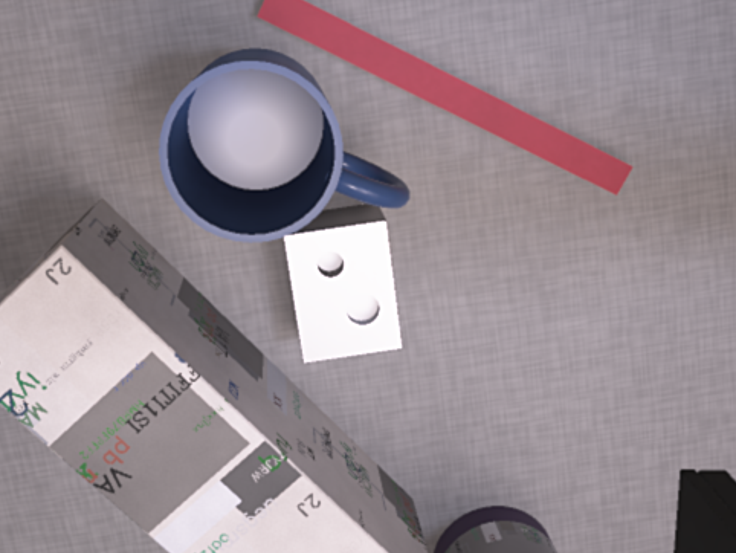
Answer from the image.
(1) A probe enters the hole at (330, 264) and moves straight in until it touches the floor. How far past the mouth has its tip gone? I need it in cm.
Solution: About 1.1 centimeters.
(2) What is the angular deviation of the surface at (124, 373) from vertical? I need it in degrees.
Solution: About 90°.
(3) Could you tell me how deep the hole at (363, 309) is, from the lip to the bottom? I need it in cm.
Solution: About 0.7 centimeters.
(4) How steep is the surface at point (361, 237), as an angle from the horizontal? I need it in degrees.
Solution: About 0°.
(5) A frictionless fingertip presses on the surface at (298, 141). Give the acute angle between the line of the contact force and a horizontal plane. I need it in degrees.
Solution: About 90°.
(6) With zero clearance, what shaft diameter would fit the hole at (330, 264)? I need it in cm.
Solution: About 1.3 centimeters.
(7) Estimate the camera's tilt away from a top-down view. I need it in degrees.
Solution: About 18°.
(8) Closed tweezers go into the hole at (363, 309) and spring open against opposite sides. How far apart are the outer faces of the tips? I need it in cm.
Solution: About 1.6 centimeters.
